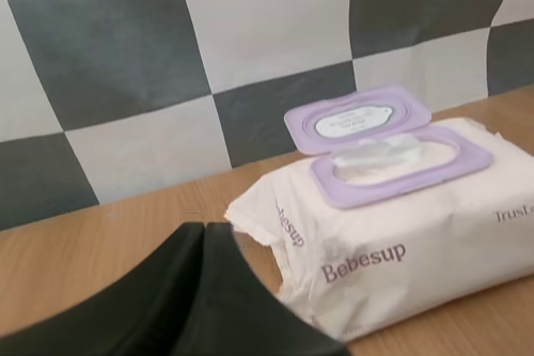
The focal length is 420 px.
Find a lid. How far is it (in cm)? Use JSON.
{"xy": [325, 125], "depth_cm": 35.3}
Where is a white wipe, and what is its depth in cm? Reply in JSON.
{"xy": [365, 267], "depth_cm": 24.1}
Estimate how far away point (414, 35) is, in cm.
43.6
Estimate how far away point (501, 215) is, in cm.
23.8
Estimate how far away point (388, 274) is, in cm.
24.1
